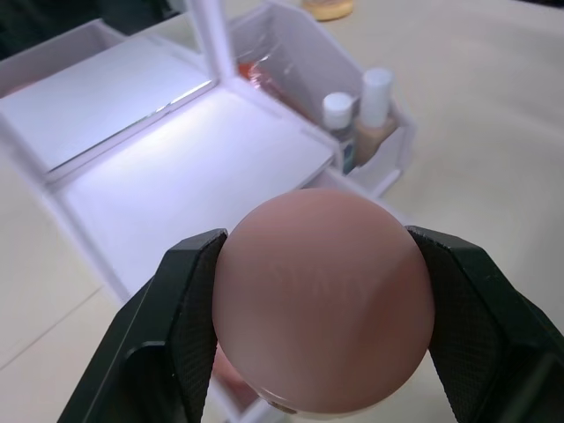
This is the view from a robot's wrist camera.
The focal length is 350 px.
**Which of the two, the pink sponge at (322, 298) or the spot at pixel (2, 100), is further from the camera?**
the spot at pixel (2, 100)

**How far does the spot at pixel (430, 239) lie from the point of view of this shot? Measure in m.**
Depth: 0.082 metres.

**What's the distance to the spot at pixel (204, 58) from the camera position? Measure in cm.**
Its depth is about 27.7 centimetres.

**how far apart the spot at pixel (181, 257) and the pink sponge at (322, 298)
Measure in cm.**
About 3.2 centimetres apart.

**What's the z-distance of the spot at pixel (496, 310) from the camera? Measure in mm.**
58 millimetres.

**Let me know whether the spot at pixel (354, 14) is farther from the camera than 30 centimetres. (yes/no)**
Yes.

